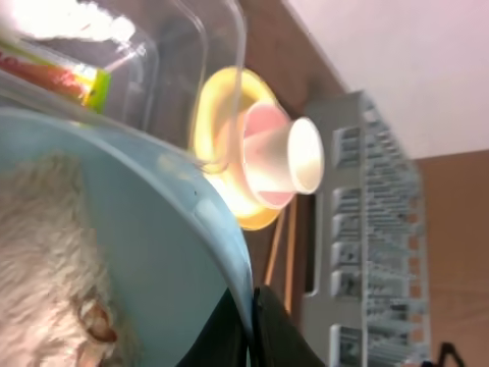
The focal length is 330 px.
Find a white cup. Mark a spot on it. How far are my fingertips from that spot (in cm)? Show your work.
Where the fingertips would meet: at (242, 301), depth ≈ 9.5 cm
White cup: at (282, 151), depth ≈ 31.4 cm
Ahead = object depth - fingertip depth = 31.4 - 9.5 = 21.9 cm
Right of the fingertips ≈ 3.6 cm
Down from the fingertips ≈ -6.5 cm
Distance = √(ahead² + right² + down²) = √(21.9² + 3.6² + (-6.5)²) = 23.1 cm
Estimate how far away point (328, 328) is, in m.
0.442
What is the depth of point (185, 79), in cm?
26.7
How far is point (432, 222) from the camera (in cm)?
102.0
